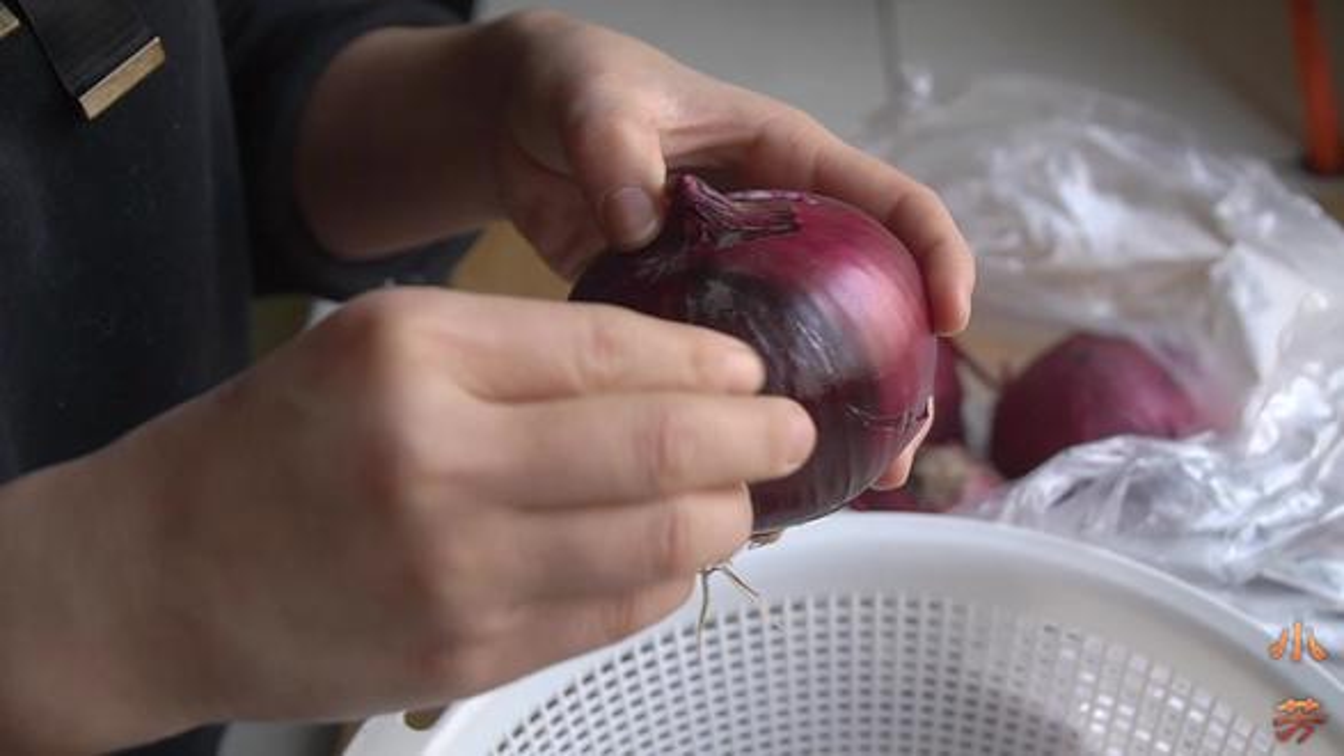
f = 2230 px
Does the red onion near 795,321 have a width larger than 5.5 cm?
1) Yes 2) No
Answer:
1)
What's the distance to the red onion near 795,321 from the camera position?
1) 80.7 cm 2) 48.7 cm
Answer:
2)
